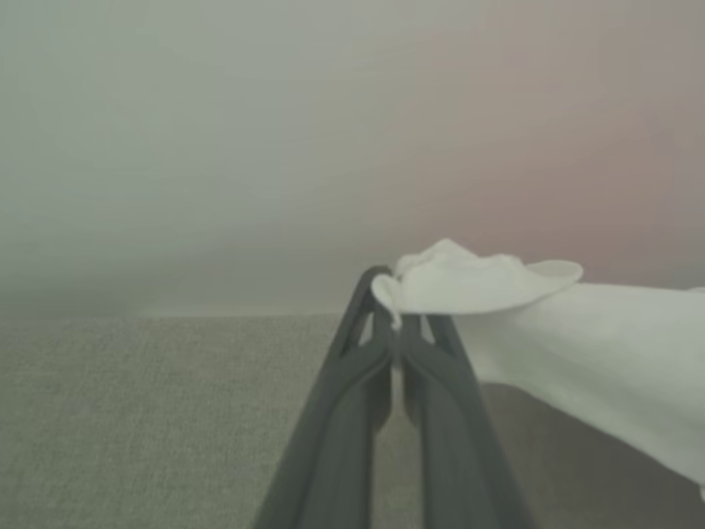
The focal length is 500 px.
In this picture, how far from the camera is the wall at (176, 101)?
About 328 mm.
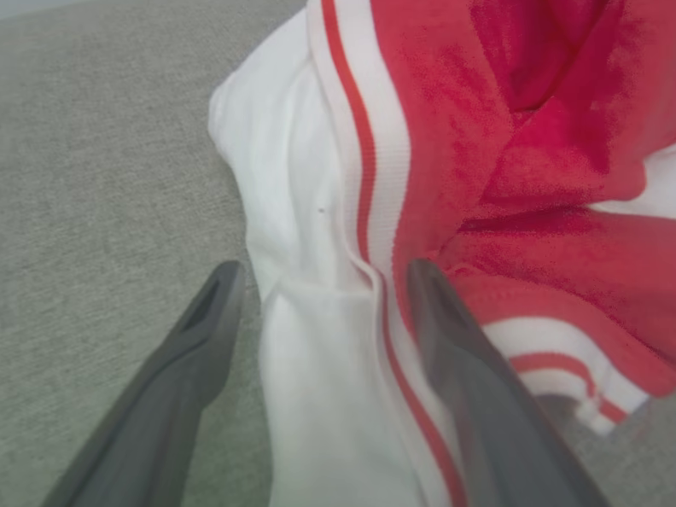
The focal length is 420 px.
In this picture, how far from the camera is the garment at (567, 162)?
About 107 mm.
